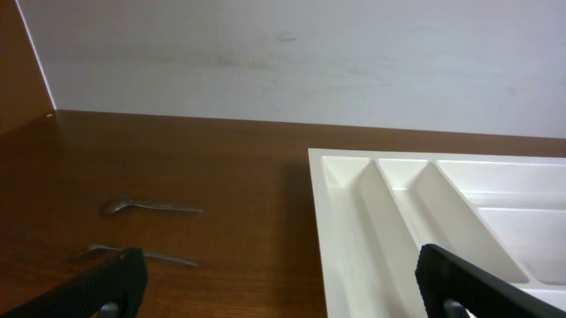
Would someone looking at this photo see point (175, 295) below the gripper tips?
Yes.
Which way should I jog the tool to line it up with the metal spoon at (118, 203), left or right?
Left.
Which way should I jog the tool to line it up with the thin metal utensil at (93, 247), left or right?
Left.
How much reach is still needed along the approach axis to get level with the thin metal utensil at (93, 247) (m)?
Approximately 0.164 metres.
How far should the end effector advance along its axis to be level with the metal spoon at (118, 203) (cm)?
Approximately 23.8 centimetres.
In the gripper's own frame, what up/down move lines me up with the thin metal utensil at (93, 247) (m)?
0.150 metres down.
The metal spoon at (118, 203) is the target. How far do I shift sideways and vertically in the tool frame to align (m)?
0.216 metres left and 0.143 metres down.
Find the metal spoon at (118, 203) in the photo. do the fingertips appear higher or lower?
Lower.
